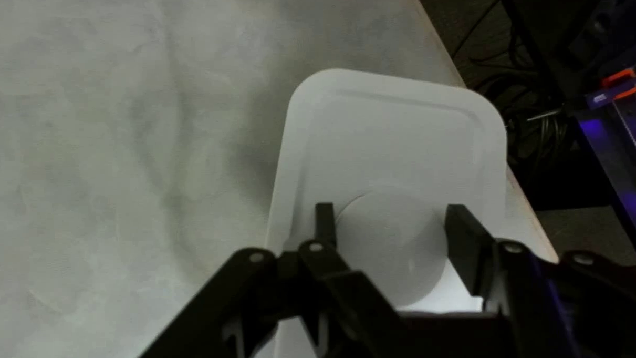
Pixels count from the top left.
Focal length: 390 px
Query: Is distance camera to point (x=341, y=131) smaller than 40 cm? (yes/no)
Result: Yes.
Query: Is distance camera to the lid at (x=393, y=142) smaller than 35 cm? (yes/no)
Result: Yes.
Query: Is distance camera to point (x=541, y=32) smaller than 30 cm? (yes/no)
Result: No.
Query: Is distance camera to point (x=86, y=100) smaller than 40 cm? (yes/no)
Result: Yes.
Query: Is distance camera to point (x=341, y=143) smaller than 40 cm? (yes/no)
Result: Yes.
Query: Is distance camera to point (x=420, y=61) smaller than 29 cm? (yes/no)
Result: No.
